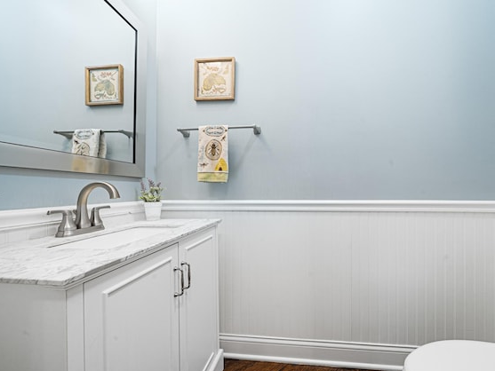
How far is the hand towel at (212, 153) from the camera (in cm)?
167.7
